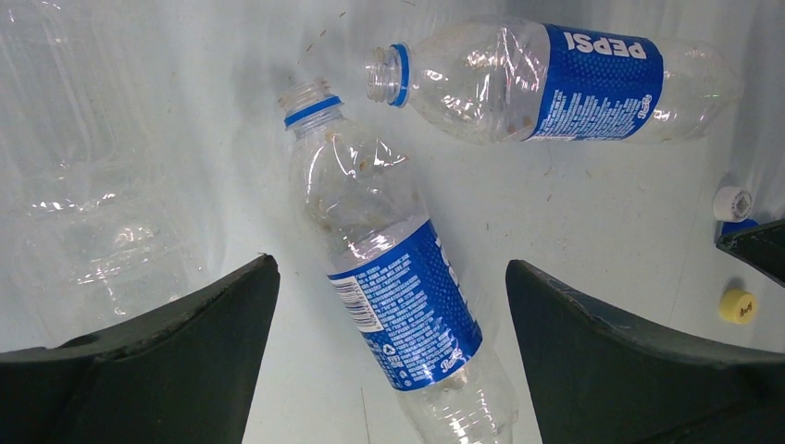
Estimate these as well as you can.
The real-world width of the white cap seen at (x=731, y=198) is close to 3.0cm.
